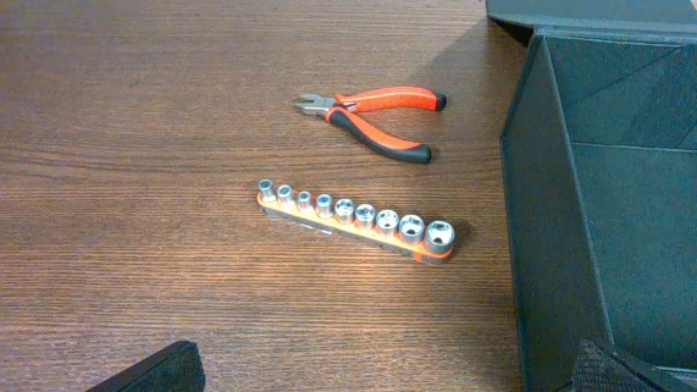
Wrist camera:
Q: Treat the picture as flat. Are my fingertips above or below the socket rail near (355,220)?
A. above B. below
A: B.
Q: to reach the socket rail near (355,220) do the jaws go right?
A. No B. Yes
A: A.
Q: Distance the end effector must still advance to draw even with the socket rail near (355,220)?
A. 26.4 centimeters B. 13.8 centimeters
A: B.
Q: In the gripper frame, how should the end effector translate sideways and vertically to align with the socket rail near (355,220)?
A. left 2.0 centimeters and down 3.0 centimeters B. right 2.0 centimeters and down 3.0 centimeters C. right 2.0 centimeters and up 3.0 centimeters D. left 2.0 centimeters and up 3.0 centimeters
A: A.
